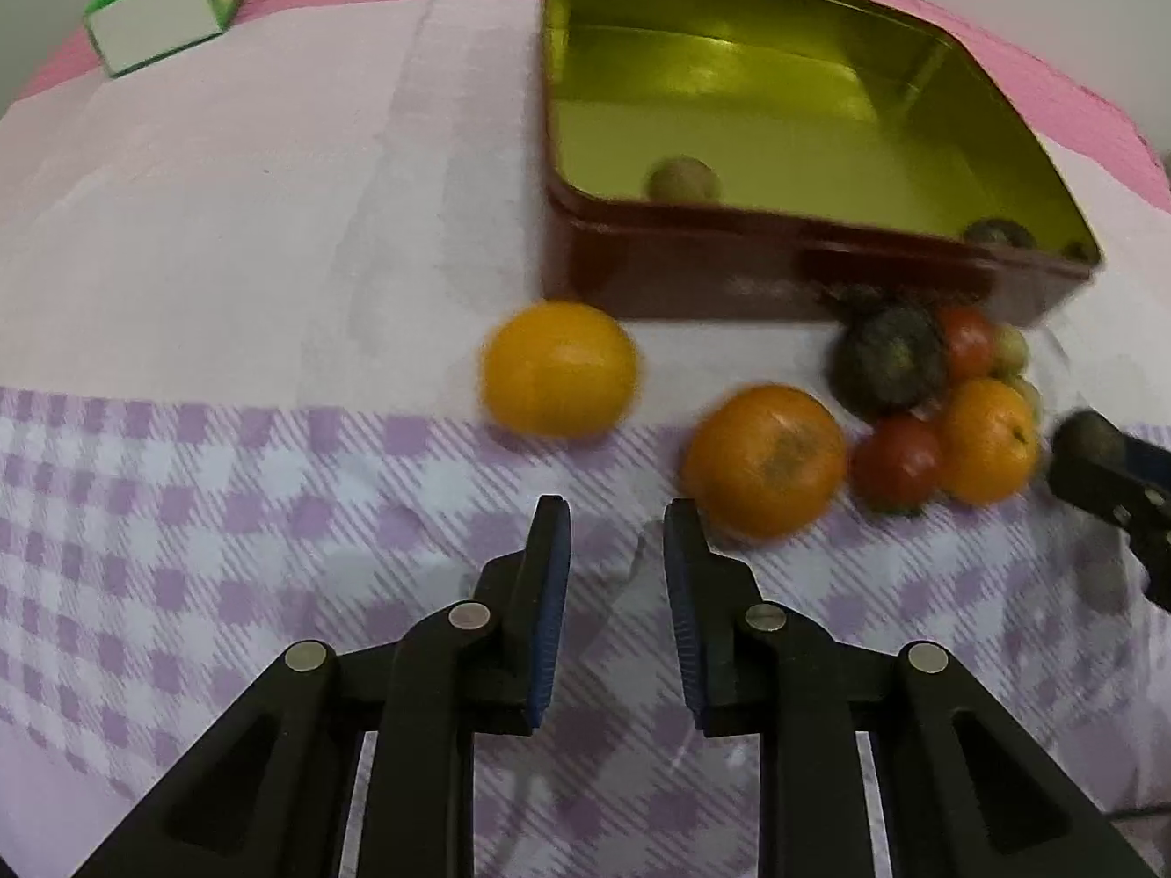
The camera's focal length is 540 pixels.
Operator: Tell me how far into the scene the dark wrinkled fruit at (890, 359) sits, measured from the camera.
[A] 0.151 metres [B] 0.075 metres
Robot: A
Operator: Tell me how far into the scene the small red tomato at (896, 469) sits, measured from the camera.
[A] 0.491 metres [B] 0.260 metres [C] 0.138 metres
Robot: C
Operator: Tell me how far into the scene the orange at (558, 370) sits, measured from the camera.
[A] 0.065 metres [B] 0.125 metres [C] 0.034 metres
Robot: B
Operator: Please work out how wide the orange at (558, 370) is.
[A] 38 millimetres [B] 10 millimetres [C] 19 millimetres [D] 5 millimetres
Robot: A
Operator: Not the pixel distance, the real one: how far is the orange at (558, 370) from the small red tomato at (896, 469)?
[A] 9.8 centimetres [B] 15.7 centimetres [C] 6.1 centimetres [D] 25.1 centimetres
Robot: A
